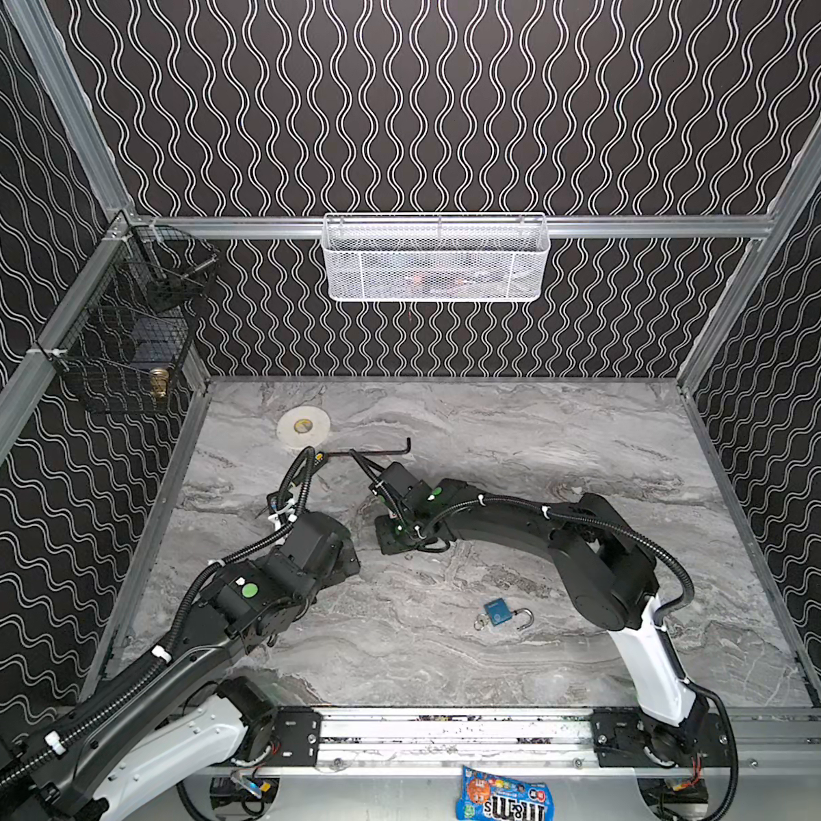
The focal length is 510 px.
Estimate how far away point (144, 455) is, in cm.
102.4
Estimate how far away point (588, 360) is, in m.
1.222
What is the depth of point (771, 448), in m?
0.964
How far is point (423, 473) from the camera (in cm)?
106.1
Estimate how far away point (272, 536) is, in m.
0.592
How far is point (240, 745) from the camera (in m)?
0.637
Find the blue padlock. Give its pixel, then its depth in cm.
(498, 611), 87.4 cm
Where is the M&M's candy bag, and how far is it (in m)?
(482, 796), 0.701 m
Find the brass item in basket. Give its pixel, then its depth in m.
(159, 377), 0.827 m
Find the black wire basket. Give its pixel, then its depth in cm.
(124, 342), 95.6 cm
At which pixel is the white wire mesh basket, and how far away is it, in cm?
(431, 258), 61.5 cm
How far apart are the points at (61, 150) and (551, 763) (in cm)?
119.6
